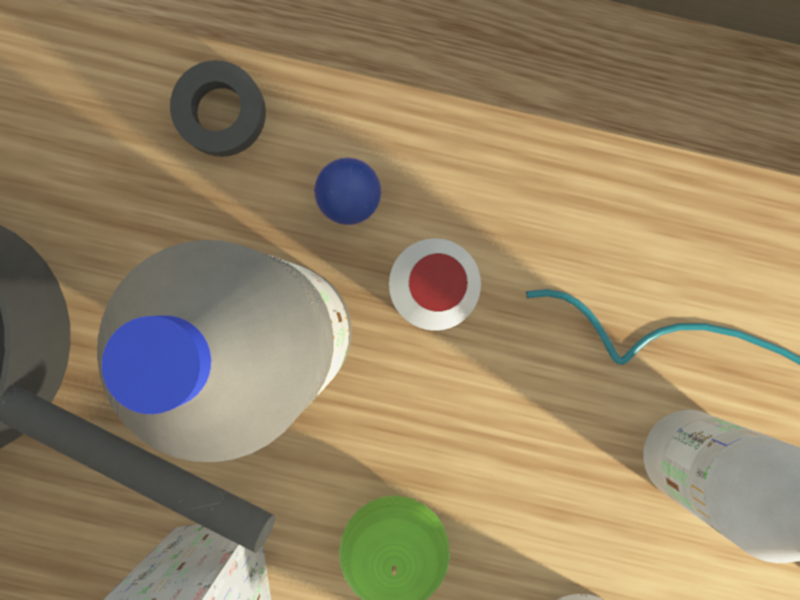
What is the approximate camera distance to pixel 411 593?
1.696 ft

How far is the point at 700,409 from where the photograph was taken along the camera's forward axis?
57.6 cm

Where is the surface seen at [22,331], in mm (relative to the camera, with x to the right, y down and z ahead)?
(-217, 18, 498)

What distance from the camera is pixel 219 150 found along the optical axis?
0.56m

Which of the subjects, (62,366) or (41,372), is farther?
(62,366)

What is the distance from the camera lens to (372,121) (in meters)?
0.58

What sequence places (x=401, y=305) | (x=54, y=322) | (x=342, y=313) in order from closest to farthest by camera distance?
(x=401, y=305) < (x=342, y=313) < (x=54, y=322)

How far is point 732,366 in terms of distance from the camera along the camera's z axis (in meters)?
0.58

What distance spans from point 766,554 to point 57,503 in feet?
1.42

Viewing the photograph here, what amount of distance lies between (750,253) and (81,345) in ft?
1.47

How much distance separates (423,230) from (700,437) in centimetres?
21.5

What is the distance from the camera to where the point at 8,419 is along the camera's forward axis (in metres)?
0.48

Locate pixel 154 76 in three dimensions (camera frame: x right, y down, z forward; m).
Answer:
(-0.163, -0.148, 0.577)

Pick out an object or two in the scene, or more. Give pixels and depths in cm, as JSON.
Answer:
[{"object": "bottle", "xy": [218, 348], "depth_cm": 29.0}]

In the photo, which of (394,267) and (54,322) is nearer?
(394,267)

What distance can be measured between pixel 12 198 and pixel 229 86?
16.3 cm

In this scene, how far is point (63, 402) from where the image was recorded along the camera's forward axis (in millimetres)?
576

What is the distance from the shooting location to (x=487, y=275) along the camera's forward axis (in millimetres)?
576
